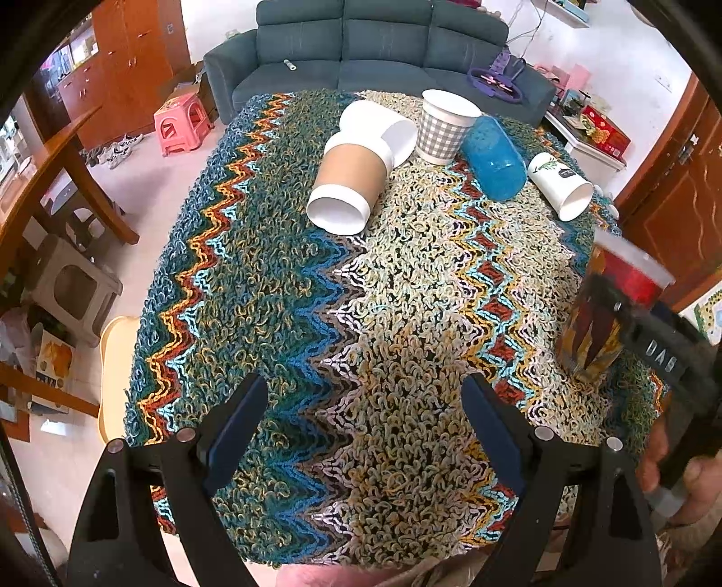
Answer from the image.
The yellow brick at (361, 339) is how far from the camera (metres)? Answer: I can't answer that: there isn't a yellow brick in the photo.
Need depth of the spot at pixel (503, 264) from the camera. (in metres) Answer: 0.25 m.
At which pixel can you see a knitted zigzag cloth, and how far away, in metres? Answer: (361, 316), 0.21 m
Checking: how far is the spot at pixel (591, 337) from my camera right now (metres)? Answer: 0.16 m.
